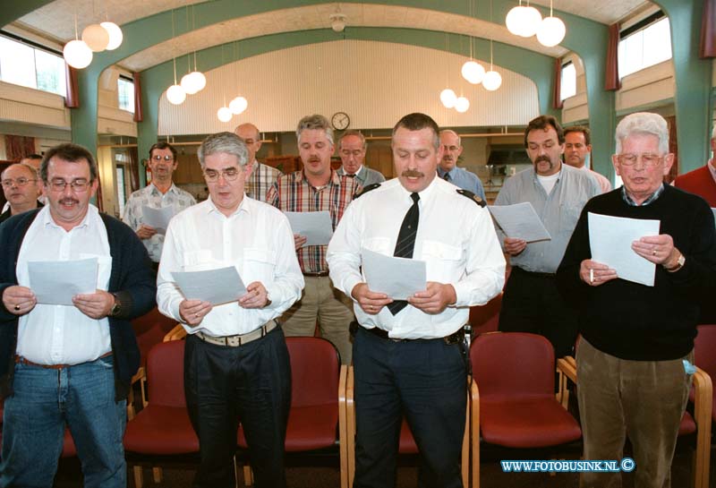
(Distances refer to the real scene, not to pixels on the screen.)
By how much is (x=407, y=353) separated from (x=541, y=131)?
185cm

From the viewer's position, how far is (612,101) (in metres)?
10.2

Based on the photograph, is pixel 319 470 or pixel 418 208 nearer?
pixel 418 208

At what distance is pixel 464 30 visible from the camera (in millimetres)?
12156

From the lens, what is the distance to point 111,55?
10.1 m

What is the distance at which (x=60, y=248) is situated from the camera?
2018mm

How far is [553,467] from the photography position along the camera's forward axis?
2.34 meters

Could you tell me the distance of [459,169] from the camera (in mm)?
4730

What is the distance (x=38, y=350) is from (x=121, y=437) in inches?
19.8

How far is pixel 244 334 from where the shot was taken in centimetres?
210

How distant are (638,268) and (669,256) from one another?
11 centimetres

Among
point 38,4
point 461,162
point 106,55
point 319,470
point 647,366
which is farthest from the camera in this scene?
point 461,162

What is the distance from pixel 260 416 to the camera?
2.13m

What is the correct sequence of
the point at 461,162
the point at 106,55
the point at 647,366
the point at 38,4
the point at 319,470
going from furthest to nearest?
1. the point at 461,162
2. the point at 106,55
3. the point at 38,4
4. the point at 319,470
5. the point at 647,366

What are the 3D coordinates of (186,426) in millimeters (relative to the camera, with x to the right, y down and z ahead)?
(-847, 902, 2502)

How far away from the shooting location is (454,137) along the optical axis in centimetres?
457

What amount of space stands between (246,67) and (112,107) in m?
3.43

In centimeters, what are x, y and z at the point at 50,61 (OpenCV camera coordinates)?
(-642, -381, 1057)

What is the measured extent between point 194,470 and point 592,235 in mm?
2522

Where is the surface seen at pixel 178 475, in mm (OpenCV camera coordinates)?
(-1032, 1328, 2912)

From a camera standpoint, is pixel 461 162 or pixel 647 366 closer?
pixel 647 366

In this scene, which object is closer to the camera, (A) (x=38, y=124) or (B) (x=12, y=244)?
(B) (x=12, y=244)

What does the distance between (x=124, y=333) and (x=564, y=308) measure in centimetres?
234
